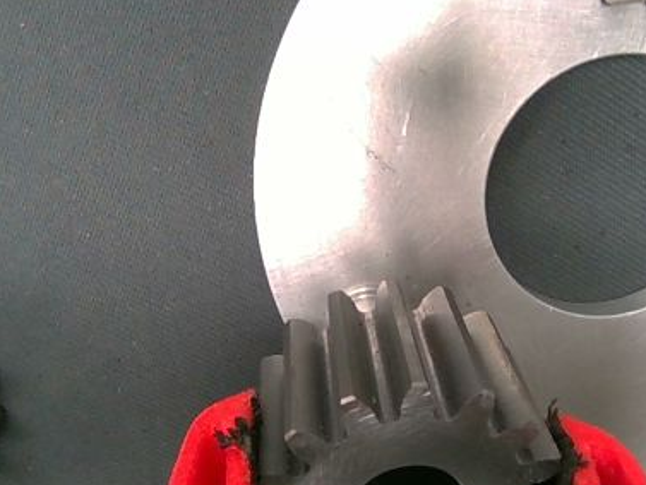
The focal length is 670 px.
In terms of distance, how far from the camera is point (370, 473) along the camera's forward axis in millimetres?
84

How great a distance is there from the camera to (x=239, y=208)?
13.5 centimetres

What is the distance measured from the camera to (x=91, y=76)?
0.419 feet

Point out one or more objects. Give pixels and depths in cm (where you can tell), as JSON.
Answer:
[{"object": "small pin", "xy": [369, 299]}, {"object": "round metal plate", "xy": [358, 155], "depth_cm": 12.7}]

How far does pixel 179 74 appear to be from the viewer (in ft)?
0.419

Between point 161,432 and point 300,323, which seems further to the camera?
point 161,432

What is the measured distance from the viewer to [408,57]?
122 millimetres

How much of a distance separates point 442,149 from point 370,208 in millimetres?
17

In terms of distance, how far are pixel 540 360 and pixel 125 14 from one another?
0.351 feet

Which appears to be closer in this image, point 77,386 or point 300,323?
point 300,323

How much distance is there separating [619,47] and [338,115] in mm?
53

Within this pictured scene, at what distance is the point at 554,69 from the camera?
4.87 inches

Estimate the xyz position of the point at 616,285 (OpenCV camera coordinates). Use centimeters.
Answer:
(6.2, 0.9, 14.1)

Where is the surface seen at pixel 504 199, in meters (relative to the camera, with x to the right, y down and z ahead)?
(0.037, -0.009, 0.136)

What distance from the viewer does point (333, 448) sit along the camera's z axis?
0.082 meters

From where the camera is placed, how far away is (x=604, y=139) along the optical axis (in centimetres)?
13.3

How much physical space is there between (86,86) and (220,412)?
72mm

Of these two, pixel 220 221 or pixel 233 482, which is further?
pixel 220 221
